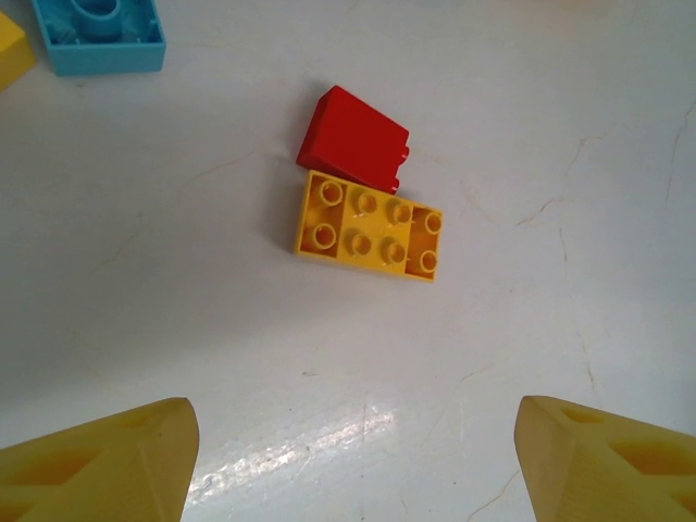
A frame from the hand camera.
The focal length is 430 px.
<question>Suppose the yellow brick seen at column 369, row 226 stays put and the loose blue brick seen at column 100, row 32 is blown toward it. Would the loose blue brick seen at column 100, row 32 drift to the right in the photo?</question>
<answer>yes</answer>
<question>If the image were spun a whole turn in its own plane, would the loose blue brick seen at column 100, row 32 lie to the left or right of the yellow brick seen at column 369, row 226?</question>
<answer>left</answer>
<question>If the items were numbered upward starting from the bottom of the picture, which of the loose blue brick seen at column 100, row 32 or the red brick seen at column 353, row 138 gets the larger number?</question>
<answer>the loose blue brick</answer>
